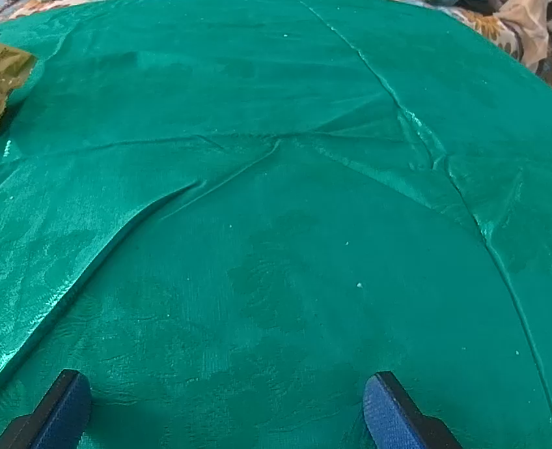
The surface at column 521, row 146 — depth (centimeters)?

23.7 cm

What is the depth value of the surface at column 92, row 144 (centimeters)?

19.3 cm

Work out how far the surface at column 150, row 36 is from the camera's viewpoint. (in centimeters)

30.7 cm

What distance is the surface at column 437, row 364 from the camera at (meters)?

0.124 m

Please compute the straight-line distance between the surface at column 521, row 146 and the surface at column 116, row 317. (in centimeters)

26.5 cm

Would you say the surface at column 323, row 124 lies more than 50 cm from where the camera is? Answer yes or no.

no

